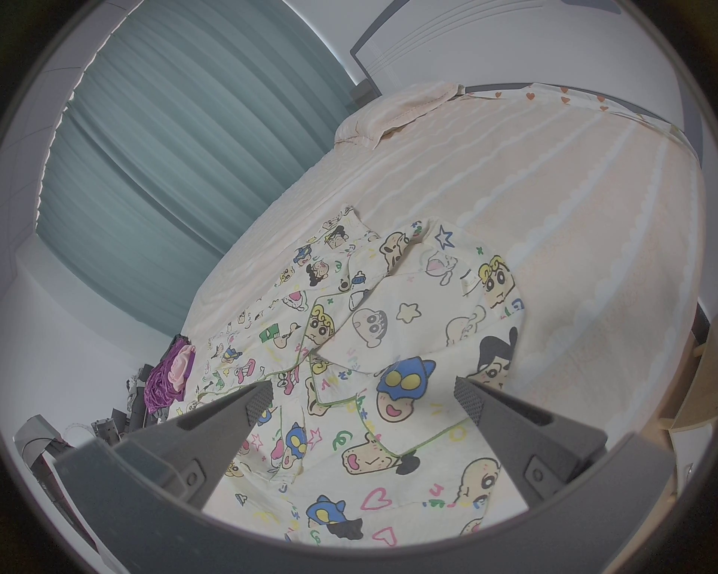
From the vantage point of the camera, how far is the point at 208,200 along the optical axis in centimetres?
121.1

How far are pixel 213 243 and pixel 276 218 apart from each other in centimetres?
115.3

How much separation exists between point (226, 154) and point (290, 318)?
1.544m

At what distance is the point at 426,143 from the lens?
0.364 meters

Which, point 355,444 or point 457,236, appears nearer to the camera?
point 355,444

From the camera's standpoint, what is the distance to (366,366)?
17.1 cm

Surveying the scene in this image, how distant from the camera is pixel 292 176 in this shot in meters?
1.346

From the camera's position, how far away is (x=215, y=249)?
1476mm

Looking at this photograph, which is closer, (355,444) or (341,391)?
(355,444)

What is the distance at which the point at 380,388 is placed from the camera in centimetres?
13.3

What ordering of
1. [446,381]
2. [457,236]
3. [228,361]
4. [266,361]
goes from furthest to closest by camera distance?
[228,361], [266,361], [457,236], [446,381]

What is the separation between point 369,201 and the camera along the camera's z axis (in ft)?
1.126

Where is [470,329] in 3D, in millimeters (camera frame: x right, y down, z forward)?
(85, 32, 132)

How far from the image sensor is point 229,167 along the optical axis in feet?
3.711

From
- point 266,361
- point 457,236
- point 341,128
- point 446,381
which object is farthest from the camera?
point 341,128

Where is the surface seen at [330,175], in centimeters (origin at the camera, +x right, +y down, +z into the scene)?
(-10.2, -40.3, 63.4)

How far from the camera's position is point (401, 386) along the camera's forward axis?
0.405 ft

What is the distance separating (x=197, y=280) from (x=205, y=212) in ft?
2.407

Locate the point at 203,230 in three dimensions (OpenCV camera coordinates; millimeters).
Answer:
(-1316, -482, 1336)

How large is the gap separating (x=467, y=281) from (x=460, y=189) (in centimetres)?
15.1

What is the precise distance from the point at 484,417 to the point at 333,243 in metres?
0.296

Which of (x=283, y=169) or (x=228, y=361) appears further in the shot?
(x=283, y=169)

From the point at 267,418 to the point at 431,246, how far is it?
0.929ft
